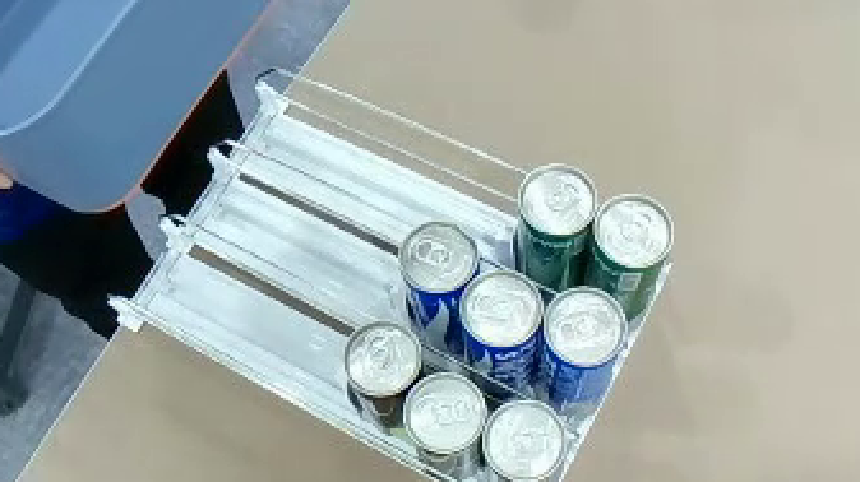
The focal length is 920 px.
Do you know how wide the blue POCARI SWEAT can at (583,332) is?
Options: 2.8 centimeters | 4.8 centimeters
4.8 centimeters

